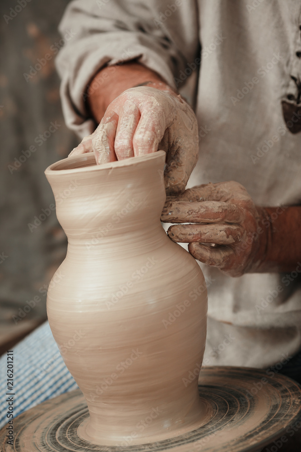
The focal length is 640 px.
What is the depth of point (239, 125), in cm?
90.1
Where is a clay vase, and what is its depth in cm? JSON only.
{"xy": [126, 302], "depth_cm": 60.4}
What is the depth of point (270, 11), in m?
0.870
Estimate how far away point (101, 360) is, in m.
0.616
